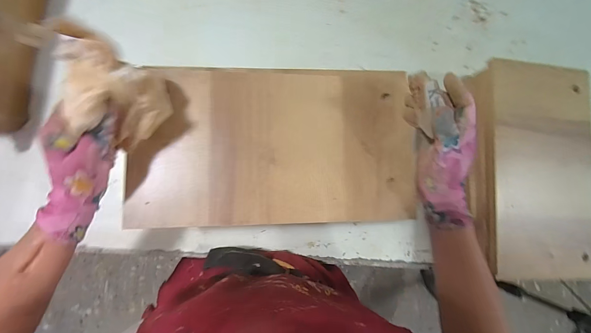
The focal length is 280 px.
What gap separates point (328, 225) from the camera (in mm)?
508

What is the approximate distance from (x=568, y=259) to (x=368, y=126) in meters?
0.420

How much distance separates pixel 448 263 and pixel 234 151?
0.990 ft

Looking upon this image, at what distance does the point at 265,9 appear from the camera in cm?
53.1

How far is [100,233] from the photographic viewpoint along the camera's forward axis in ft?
1.480

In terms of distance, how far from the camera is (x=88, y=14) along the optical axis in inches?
18.85

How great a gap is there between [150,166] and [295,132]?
0.582 feet

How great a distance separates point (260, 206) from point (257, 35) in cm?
35.2

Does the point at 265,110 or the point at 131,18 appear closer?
the point at 265,110

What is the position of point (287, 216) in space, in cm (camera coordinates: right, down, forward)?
(-0.9, 6.2, 35.1)

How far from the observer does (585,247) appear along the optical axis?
1.550 feet

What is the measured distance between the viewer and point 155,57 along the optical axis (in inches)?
20.25

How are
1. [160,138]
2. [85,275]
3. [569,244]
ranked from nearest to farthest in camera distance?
1. [160,138]
2. [569,244]
3. [85,275]

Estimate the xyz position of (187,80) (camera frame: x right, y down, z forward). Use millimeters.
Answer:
(-131, -104, 344)

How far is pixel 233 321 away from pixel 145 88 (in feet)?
0.761

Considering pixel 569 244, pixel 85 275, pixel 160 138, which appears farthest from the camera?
pixel 85 275

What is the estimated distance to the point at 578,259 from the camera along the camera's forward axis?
0.469 m

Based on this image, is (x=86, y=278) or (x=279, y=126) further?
(x=86, y=278)

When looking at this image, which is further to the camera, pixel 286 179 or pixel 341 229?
pixel 341 229

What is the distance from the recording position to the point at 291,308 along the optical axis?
0.796ft

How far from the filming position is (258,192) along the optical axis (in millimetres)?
348

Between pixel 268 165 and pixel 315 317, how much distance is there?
0.179 meters

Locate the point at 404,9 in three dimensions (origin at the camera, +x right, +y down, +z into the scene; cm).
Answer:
(21.9, -31.6, 57.0)
